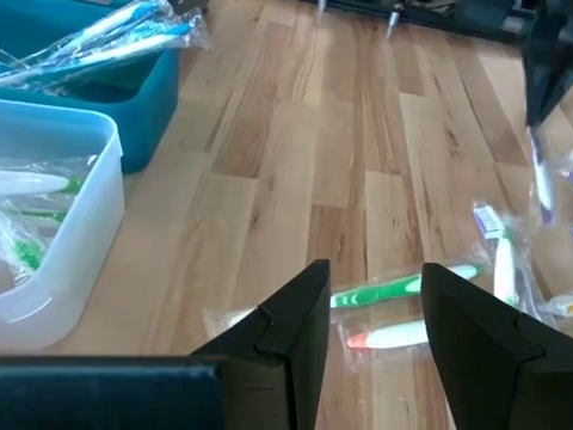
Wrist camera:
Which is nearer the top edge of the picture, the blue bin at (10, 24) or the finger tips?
the blue bin at (10, 24)

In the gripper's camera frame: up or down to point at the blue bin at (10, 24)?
up

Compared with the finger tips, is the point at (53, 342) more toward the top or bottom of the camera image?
bottom

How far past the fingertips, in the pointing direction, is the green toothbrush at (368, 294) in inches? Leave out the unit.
5.3

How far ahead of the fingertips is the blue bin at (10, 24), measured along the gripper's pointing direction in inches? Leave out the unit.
10.0

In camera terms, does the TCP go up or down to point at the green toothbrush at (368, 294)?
down

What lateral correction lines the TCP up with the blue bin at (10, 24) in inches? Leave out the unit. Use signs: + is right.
-11.2

